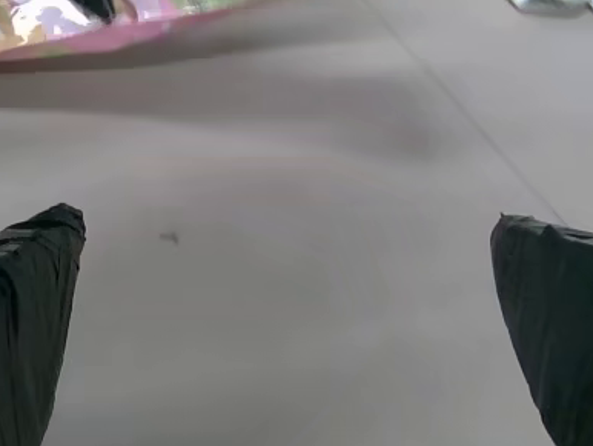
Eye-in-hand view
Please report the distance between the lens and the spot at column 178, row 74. It's 0.333m away.
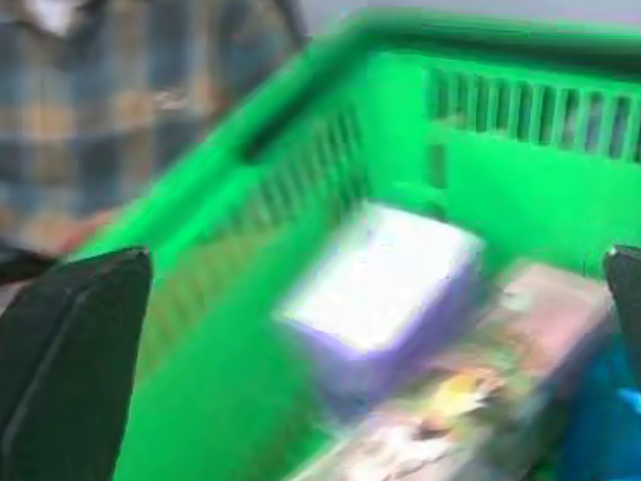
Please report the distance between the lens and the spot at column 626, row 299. It's 0.101m away.
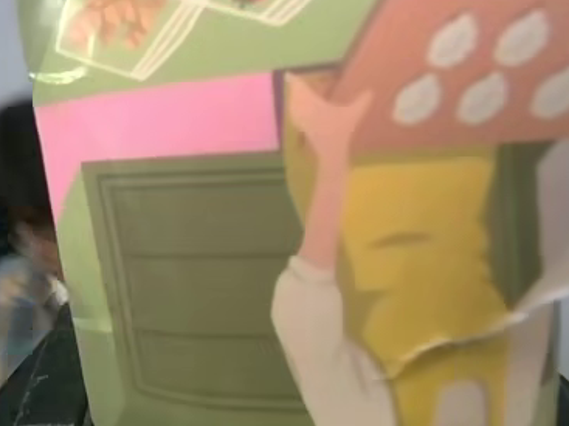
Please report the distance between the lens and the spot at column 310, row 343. It's 0.058m away.
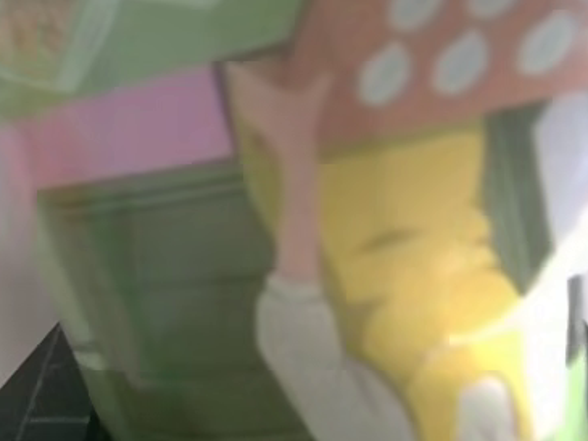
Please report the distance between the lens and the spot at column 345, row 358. It's 0.059m away.
